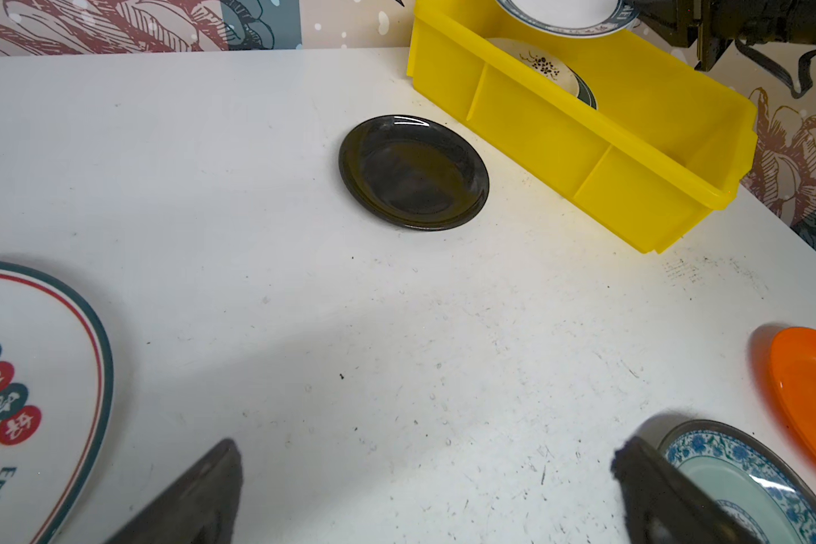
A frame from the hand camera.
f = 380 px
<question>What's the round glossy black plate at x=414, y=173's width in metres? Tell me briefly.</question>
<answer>0.149 m</answer>
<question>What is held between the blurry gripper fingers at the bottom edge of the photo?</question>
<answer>Nothing</answer>
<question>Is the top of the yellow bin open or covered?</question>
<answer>Open</answer>
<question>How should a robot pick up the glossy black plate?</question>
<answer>Grip it gently but firmly by the rim, since its smooth surface could slip.</answer>
